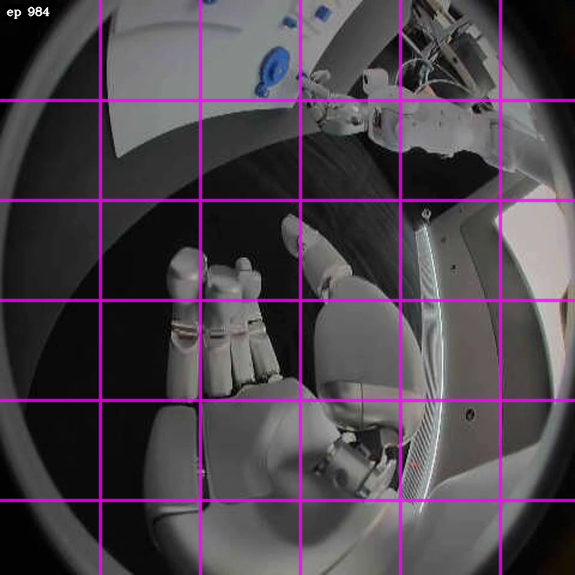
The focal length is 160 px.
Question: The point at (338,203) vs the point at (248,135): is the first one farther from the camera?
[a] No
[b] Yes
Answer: b

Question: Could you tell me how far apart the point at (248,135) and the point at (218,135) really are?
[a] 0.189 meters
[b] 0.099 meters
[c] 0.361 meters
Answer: b

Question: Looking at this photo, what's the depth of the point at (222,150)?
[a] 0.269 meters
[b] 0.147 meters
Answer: a

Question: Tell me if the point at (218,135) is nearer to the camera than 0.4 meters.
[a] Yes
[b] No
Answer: a

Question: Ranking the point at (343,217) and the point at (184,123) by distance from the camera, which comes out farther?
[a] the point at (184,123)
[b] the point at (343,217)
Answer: b

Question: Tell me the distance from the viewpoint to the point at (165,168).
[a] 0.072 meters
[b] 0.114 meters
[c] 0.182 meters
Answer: c

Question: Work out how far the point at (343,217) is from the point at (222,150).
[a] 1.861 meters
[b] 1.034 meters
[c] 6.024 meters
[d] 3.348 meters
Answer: b

